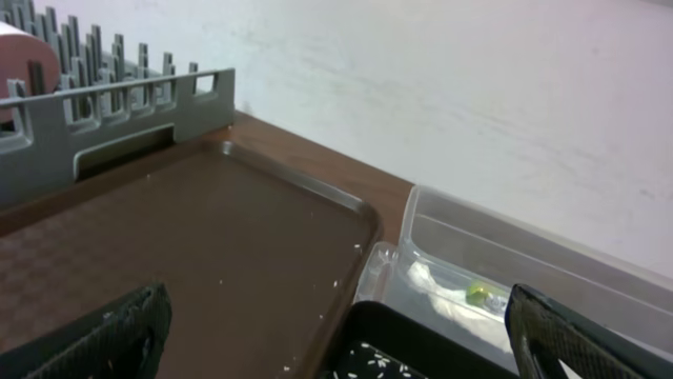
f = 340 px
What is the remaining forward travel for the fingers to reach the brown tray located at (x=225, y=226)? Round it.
25 cm
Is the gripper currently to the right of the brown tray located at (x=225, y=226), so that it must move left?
Yep
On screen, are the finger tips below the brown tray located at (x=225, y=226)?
Yep
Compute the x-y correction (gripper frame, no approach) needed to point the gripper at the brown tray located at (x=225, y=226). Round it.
12 cm to the left / 12 cm down
